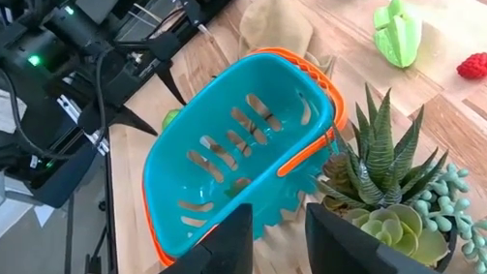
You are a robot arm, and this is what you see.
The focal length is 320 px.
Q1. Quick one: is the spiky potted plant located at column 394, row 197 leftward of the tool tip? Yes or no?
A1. No.

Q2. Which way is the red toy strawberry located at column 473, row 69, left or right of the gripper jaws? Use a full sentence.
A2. In this image, the red toy strawberry located at column 473, row 69 sits on the gripper's right.

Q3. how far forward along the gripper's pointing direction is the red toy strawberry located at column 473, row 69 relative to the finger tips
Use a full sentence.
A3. Moving straight along its axis, the tool tip reaches the level of the red toy strawberry located at column 473, row 69 after 0.207 m.

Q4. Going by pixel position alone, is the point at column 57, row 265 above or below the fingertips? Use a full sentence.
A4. In the picture, the point at column 57, row 265 is below the fingertips.

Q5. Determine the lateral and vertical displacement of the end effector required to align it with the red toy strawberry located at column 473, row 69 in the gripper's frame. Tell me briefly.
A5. Move the gripper 0.195 m right and 0.035 m up.

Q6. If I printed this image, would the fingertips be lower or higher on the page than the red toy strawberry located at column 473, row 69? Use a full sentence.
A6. The fingertips are lower in the image.

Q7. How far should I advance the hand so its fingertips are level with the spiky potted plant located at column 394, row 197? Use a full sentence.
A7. Looking down the gripper's axis, the fingertips are behind the spiky potted plant located at column 394, row 197 by 0.096 m.

